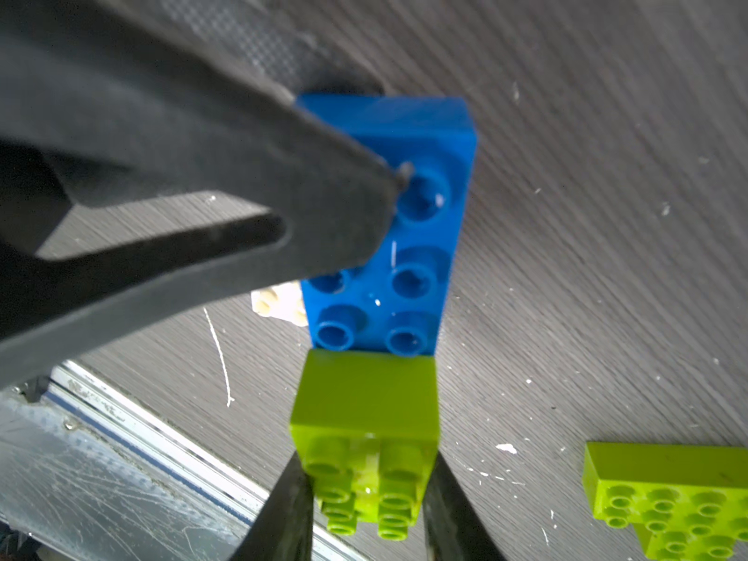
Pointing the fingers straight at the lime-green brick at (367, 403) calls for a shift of 0.8 centimeters to the left and 3.2 centimeters up.
